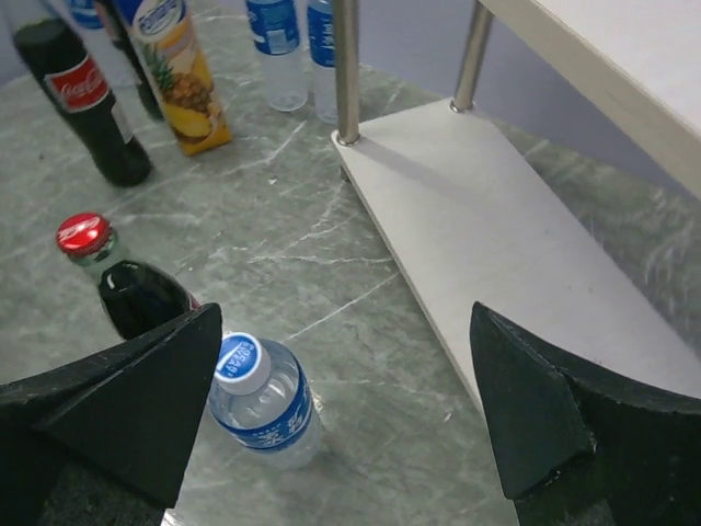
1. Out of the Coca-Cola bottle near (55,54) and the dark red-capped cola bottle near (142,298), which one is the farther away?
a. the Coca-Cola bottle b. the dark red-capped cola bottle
a. the Coca-Cola bottle
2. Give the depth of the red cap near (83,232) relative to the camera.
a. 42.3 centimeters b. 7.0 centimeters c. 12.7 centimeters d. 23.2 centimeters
d. 23.2 centimeters
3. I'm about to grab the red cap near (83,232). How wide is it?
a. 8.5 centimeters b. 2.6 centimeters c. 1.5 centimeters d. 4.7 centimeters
b. 2.6 centimeters
